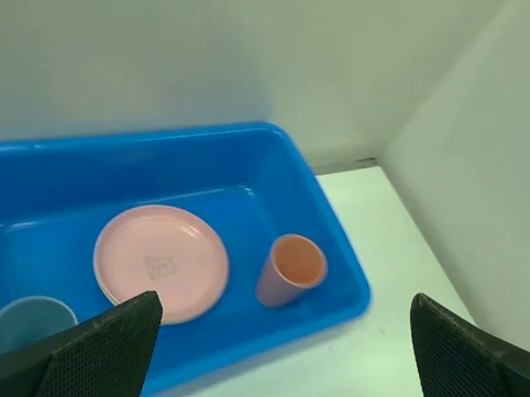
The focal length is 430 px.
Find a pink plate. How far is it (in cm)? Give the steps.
Pixel: (159, 247)
Edges: (98, 236), (225, 287)
Apparent span = sqrt((225 - 98)^2 + (287 - 236)^2) = 137 px
Real span: about 20.5 cm
Distance = focal length * real span / apparent span = 430 * 20.5 / 137 = 64.3 cm
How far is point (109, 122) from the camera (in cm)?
60.5
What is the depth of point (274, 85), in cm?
68.6
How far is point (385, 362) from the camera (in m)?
0.783
